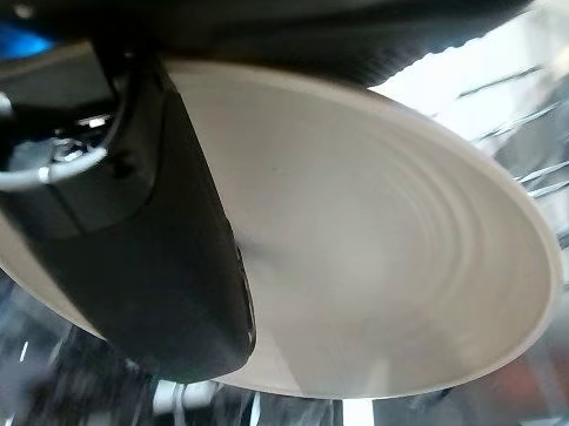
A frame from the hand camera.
Q1. Along the viewing direction, how far away is the point at x=340, y=140?
Options: 3.8 inches | 2.0 inches
A1. 3.8 inches

Q2. Along the viewing direction, how far away is the point at x=456, y=203?
Options: 37.3 inches | 4.0 inches | 17.7 inches | 8.4 inches
A2. 4.0 inches

Q3. Along the viewing direction, how far away is the point at x=121, y=79?
Options: 1.0 inches | 0.6 inches | 1.8 inches
A3. 1.8 inches

Q4. Along the viewing direction, how far away is the point at x=466, y=379?
Options: 11.1 inches | 6.1 inches
A4. 6.1 inches

